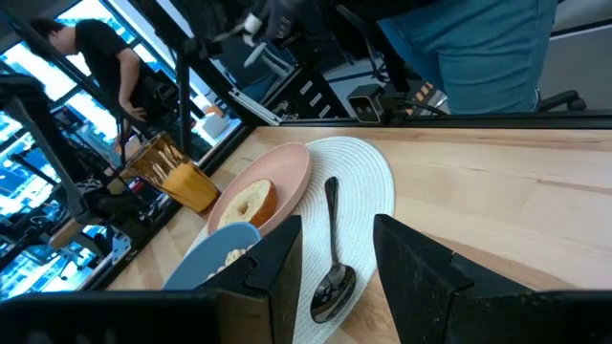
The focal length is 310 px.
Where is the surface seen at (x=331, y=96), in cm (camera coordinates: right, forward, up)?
(7.1, 97.9, 25.2)

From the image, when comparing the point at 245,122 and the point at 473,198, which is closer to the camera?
the point at 473,198

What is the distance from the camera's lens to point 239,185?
0.57 meters

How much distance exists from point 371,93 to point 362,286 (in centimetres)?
26.6

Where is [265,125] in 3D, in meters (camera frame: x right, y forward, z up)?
(-0.114, 0.812, 0.131)

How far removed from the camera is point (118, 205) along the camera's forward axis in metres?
0.64

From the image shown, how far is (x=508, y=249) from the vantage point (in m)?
0.23

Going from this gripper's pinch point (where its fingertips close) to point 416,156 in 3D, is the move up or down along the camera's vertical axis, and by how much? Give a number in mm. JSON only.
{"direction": "up", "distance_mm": 41}

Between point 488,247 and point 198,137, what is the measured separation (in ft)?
2.39

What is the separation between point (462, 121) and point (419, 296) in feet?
1.08

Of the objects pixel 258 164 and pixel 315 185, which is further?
pixel 258 164

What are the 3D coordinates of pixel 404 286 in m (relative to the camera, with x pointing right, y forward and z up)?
(0.025, 0.080, -0.029)

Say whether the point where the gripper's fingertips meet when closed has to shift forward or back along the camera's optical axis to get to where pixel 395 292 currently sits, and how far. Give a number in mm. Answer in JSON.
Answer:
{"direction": "back", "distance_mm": 24}

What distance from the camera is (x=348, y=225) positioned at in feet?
1.12

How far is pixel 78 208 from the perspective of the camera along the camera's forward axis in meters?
0.60

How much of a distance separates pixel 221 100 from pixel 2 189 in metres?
3.60

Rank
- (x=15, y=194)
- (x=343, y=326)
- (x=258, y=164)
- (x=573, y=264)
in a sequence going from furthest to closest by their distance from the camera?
(x=15, y=194) → (x=258, y=164) → (x=343, y=326) → (x=573, y=264)

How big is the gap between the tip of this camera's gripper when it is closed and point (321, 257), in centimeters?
23.2

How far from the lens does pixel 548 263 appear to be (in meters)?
0.21

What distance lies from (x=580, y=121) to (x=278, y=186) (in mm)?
369

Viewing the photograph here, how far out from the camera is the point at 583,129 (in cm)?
25.5

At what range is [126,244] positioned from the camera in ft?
2.34

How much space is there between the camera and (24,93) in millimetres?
578

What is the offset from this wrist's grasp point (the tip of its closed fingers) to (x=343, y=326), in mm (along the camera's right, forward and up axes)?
(20, 155, -110)

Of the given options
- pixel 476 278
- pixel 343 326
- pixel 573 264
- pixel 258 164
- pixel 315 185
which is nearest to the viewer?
pixel 476 278

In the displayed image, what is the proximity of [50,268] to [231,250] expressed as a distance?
392.3 centimetres

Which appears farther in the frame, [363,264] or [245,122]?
[245,122]
